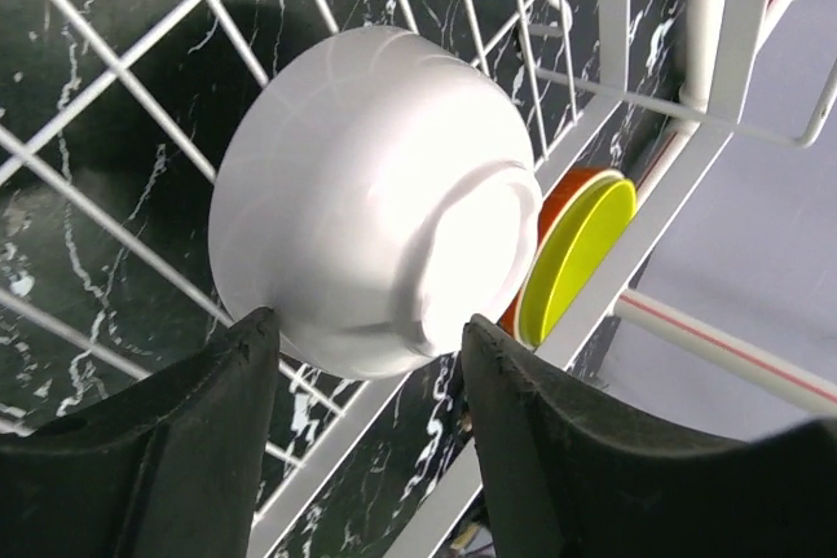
Is the white bowl seen at 377,201's width under 200 mm?
a. Yes
b. No
Answer:
a
Which sits closer to the camera, the white bowl seen at 377,201 or the orange bowl seen at 578,181, in this frame?
a. the orange bowl
b. the white bowl
Answer:
b
Kindly provide the distance between the orange bowl seen at 578,181 and the white bowl seen at 377,201.
a. 622 mm
b. 206 mm
c. 358 mm
d. 1082 mm
Answer:
b
